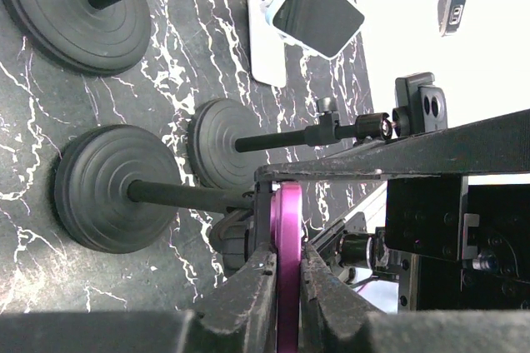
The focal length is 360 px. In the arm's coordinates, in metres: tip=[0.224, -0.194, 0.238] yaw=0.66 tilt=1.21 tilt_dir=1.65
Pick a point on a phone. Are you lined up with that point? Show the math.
Phone: at (318, 24)
Where the gripper would land if lowered straight down: (49, 229)
Gap right in the image ≈ 0.251 m
Gap up in the image ≈ 0.240 m
Image right, in the arm's axes = (cos(yaw), sin(yaw)) = (cos(0.66), sin(0.66)) = (0.790, 0.613)
Image up, in the arm's axes = (-sin(yaw), cos(yaw)) = (-0.613, 0.790)
Move = gap right × image right + gap up × image up = 0.251 × (0.790, 0.613) + 0.240 × (-0.613, 0.790) = (0.051, 0.343) m
New position = tip + move = (0.224, -0.194) + (0.051, 0.343) = (0.275, 0.149) m
Length of the move = √(0.051² + 0.343²) = 0.347 m
Lined up (within 0.02 m)? 0.347 ≥ 0.02, so no
